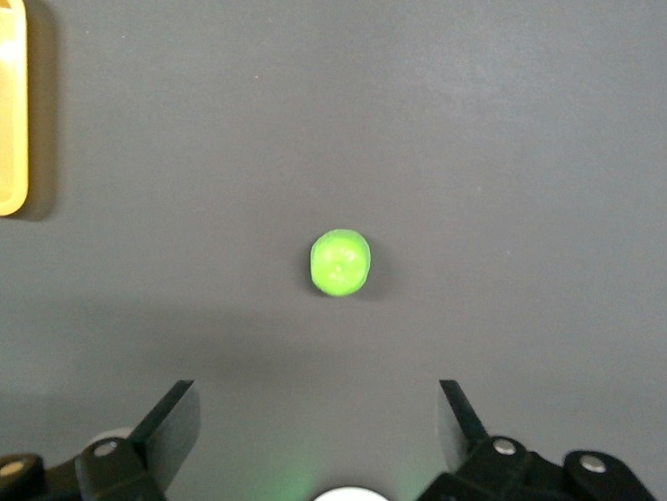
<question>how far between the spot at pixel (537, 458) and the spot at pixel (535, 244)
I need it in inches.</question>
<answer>17.0 in.</answer>
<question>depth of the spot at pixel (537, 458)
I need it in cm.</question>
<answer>10.5 cm.</answer>
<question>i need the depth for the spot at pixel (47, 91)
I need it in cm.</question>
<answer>48.4 cm.</answer>
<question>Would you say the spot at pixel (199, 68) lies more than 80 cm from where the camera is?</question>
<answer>No.</answer>
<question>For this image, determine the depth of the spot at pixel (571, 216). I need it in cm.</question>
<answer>47.9 cm.</answer>
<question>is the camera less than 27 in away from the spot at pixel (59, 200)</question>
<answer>Yes.</answer>
